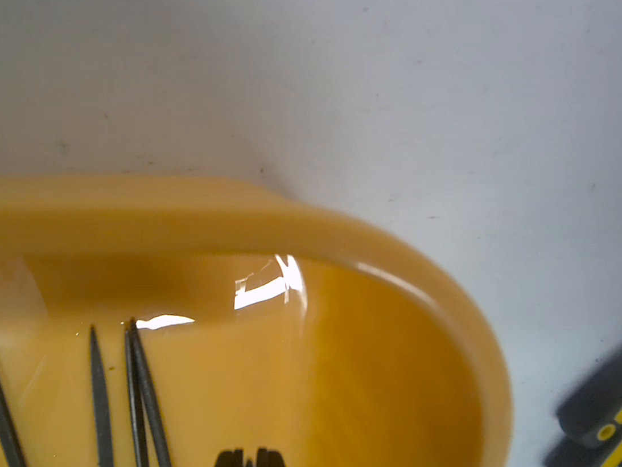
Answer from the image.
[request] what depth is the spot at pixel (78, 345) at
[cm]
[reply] 10.9 centimeters
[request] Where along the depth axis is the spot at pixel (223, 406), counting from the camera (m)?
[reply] 0.132 meters
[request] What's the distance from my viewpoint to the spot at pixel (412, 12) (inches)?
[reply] 4.3 inches
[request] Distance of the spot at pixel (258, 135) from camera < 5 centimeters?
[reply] no
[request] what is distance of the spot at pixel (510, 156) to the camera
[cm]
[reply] 13.3 centimeters
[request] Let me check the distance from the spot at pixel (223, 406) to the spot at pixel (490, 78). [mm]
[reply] 130 millimeters
